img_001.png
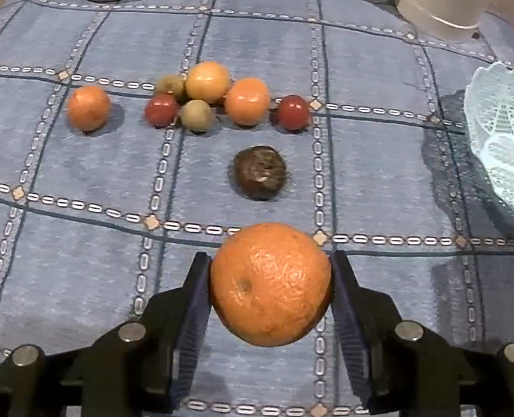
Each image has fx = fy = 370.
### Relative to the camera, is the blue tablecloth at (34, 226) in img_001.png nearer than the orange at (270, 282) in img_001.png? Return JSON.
{"result": false}

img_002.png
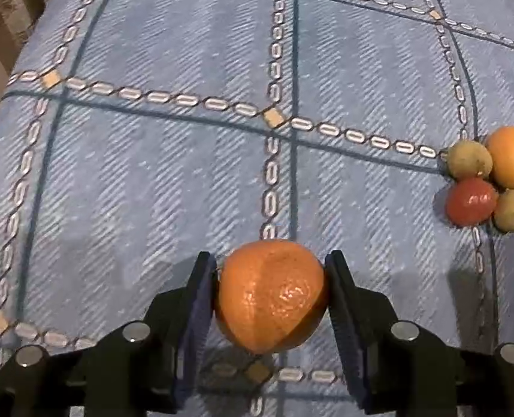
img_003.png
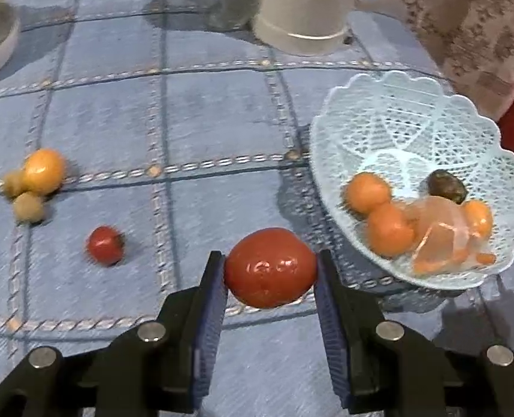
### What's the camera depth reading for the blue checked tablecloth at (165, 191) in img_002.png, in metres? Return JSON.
{"result_m": 0.173}

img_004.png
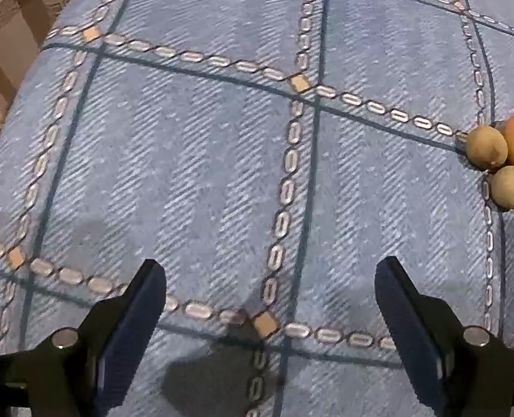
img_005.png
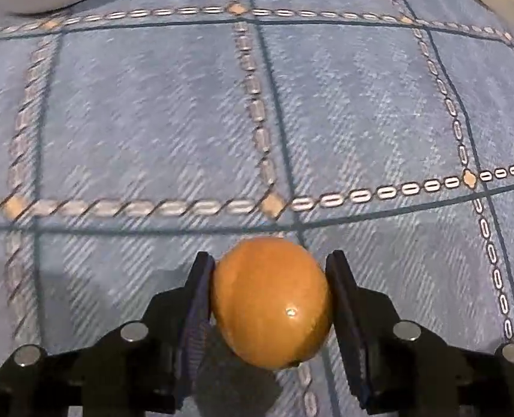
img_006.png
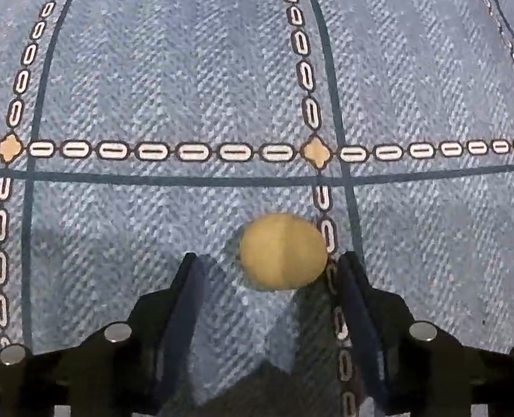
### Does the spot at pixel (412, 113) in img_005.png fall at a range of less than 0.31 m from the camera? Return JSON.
{"result": true}

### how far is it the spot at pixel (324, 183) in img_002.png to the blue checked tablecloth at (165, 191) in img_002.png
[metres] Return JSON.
{"result_m": 0.080}

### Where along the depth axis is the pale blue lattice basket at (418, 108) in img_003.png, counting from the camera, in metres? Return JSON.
{"result_m": 0.343}

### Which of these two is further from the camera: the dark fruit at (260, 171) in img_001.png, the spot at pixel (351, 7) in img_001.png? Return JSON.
{"result": "spot at pixel (351, 7) in img_001.png"}

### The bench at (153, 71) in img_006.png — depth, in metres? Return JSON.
{"result_m": 0.142}

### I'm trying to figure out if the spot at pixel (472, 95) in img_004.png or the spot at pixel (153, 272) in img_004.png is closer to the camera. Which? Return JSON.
{"result": "spot at pixel (153, 272) in img_004.png"}

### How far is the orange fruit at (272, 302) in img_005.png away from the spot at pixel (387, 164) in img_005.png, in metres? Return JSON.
{"result_m": 0.124}

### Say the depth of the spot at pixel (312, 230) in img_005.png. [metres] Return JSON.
{"result_m": 0.177}

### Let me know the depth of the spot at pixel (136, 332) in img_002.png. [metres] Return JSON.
{"result_m": 0.076}

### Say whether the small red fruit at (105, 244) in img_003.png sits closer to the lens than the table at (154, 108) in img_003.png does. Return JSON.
{"result": true}

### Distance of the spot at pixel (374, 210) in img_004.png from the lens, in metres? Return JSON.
{"result_m": 0.186}

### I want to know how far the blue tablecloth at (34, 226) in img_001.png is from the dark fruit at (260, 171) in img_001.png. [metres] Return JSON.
{"result_m": 0.189}

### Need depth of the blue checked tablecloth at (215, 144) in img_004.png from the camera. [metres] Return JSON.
{"result_m": 0.182}

